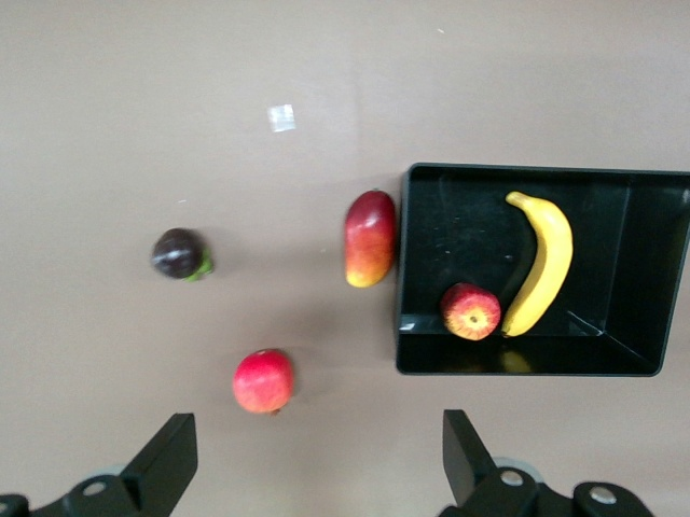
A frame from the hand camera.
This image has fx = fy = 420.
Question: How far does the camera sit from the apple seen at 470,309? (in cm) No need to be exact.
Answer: 51 centimeters

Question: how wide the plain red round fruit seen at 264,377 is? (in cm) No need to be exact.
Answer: 8 centimeters

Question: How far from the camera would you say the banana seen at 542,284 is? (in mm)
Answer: 520 millimeters

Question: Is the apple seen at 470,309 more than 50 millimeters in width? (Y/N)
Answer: Y

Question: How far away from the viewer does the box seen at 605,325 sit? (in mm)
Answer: 588 millimeters

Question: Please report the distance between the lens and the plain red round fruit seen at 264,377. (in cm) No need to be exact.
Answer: 52 centimeters

